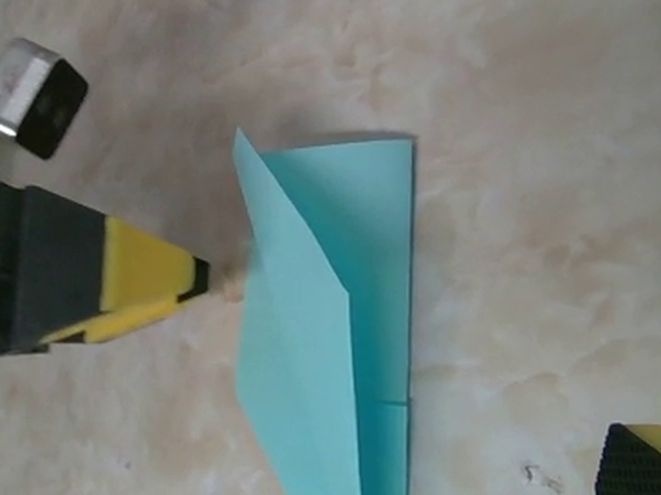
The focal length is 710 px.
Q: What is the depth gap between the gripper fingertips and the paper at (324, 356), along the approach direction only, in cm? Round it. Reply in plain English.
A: Roughly 14 cm.
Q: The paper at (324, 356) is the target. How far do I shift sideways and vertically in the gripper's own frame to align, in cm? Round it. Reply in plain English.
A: It's 2 cm to the right and 10 cm down in the gripper's frame.
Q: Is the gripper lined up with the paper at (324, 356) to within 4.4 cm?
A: no
